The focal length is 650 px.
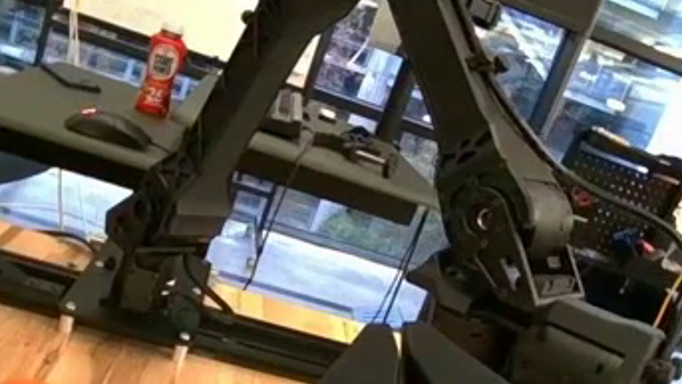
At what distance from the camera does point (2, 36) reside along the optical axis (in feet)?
10.82

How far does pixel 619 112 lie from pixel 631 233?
1.53m

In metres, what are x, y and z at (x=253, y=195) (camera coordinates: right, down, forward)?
(-0.468, 0.026, 3.458)

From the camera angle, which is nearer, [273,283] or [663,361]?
[663,361]

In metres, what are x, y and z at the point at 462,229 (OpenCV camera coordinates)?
(0.071, 0.023, 0.379)

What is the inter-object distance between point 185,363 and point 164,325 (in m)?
0.04

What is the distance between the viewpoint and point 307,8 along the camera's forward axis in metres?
0.49

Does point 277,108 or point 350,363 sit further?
point 277,108

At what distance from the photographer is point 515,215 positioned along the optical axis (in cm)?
37.3

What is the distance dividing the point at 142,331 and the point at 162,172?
154 millimetres

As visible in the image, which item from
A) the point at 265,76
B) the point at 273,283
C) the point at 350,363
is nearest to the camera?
the point at 350,363

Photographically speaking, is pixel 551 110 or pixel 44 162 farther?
pixel 551 110

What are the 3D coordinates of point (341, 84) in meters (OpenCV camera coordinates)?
(-0.001, -0.533, 3.286)

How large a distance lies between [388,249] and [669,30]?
192.0 centimetres

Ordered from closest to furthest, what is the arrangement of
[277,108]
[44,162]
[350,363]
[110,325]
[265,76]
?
[350,363] < [265,76] < [110,325] < [44,162] < [277,108]

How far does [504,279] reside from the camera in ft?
1.20

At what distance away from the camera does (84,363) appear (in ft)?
1.79

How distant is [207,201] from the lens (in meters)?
0.58

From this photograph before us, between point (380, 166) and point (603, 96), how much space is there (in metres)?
2.87

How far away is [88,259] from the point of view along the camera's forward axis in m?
0.72

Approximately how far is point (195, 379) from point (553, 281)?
1.157 feet

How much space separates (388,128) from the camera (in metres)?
1.40

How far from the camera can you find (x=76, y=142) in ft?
3.12
